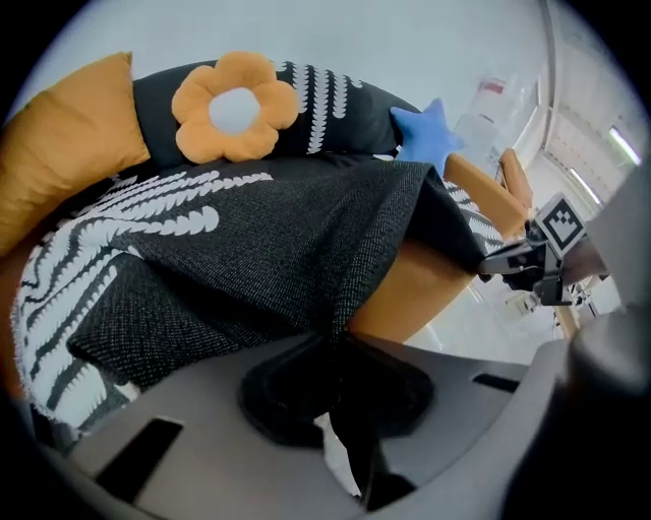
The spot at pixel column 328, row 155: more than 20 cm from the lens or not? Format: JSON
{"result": true}
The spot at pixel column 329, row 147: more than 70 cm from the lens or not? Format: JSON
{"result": false}
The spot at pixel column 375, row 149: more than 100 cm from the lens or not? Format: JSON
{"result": false}
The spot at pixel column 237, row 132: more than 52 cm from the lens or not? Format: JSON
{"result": false}
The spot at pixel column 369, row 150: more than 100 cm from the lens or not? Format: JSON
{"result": false}
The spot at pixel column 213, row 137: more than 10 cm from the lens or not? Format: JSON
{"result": true}
